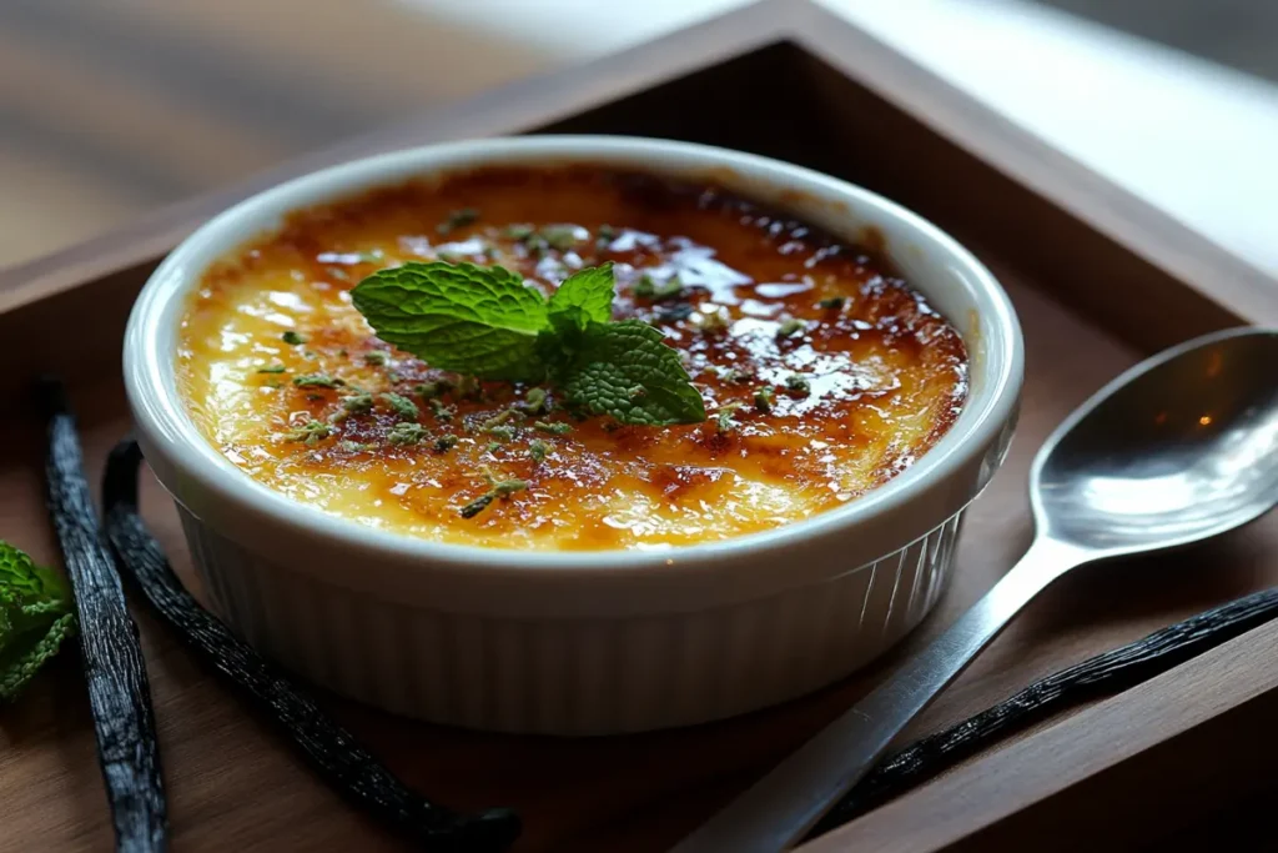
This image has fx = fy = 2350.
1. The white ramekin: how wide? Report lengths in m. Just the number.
0.102
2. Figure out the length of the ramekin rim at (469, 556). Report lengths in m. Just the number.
0.117
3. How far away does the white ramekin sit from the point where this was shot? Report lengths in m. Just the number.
0.286
